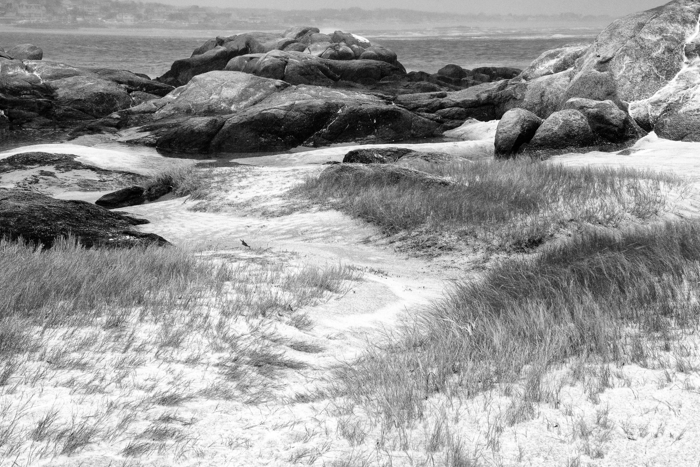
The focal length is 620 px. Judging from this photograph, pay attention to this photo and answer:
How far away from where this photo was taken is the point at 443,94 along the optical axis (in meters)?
28.3

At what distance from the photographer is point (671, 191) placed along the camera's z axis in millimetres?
10421

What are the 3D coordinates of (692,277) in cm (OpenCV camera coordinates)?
(300, 38, 546)

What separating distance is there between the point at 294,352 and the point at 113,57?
212 feet

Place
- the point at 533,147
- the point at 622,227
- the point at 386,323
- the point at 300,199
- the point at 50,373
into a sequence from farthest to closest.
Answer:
the point at 533,147 → the point at 300,199 → the point at 622,227 → the point at 386,323 → the point at 50,373

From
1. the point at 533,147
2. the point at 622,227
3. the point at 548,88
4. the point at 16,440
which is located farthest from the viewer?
the point at 548,88

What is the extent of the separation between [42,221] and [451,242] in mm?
5710

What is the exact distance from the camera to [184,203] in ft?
41.7

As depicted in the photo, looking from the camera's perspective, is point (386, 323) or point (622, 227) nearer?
point (386, 323)

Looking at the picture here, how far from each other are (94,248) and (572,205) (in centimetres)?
697

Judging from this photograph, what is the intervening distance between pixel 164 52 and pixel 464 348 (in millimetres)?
72430

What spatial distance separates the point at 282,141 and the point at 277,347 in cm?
1671

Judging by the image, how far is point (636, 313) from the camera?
15.9 feet

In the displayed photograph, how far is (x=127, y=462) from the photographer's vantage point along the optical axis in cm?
304

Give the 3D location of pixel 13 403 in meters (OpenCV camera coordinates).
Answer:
(-1.88, 0.95, 3.47)

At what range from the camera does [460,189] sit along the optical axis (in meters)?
10.6

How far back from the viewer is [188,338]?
187 inches

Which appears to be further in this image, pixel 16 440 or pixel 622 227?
pixel 622 227

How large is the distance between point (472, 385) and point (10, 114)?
26867 mm

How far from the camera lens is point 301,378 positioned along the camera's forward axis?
4.35 m

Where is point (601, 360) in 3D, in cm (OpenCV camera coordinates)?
(168, 84, 416)

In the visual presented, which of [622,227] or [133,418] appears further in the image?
[622,227]

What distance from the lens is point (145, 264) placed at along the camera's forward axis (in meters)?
6.55
